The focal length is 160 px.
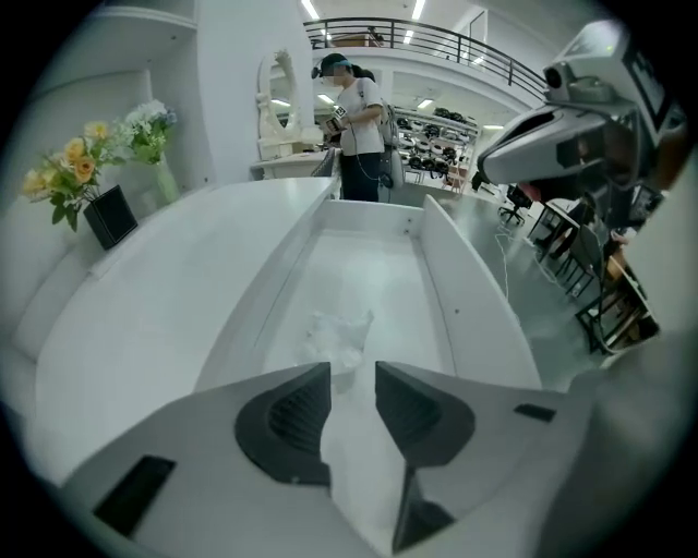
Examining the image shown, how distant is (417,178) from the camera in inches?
136.90

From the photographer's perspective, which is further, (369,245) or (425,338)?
(369,245)

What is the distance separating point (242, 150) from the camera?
0.67 metres

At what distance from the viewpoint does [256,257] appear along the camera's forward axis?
5.60 inches

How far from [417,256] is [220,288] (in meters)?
0.37

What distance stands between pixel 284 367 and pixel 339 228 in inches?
14.30

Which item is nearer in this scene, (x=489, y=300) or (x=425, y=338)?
(x=489, y=300)

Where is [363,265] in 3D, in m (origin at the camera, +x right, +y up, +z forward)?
(0.026, 0.029, 0.340)

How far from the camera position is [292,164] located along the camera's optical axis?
0.79m

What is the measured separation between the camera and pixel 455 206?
2.52 metres

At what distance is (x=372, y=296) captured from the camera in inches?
11.13

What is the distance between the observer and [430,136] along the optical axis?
2.66 m

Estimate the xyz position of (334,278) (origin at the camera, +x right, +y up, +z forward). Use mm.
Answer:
(-33, 2, 311)

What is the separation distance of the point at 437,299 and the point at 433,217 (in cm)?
18.0

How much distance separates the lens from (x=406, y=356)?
209 millimetres

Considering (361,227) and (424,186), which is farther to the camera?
(424,186)

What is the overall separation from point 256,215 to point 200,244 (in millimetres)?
89

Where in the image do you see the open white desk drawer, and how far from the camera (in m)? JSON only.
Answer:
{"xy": [460, 287], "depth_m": 0.214}
